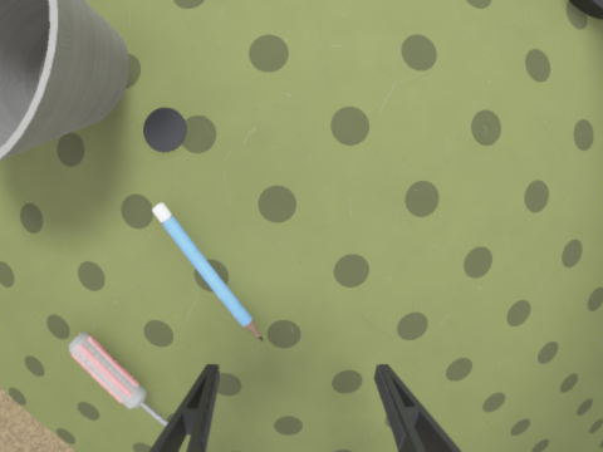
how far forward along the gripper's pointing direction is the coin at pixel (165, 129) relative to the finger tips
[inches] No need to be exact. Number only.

3

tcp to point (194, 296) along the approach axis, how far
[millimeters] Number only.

81

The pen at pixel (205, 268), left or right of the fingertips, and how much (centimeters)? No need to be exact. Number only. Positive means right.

-4

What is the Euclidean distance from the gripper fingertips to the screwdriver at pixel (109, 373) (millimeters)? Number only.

141

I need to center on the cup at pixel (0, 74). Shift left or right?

left

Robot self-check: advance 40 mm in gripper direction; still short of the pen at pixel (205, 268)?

yes

